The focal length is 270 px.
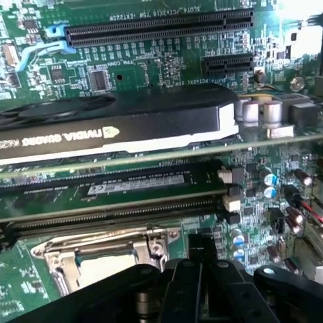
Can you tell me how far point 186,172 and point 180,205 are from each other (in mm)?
30

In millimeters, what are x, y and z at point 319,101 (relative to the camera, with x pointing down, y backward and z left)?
(-28, -119, -75)

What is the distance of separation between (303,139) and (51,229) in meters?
0.159

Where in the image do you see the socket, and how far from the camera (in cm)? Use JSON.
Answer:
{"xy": [103, 259], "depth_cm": 18.5}

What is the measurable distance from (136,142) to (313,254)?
162mm

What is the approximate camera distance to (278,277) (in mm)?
93

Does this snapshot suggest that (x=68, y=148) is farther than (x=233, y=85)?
No

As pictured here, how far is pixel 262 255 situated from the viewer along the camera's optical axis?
0.649ft

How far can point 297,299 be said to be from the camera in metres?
0.084

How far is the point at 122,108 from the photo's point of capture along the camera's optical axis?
8.8 centimetres

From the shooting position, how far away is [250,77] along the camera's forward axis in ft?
0.475

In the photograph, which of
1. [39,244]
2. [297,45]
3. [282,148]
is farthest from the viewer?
[39,244]

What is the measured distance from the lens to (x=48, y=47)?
122 mm

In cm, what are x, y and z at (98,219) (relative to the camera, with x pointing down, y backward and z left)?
(3.9, -17.8, 4.1)

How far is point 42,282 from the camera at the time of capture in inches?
7.86

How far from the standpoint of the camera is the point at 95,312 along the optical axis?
81 millimetres

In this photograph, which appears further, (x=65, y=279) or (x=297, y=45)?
(x=65, y=279)

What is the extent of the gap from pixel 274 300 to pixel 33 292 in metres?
0.183
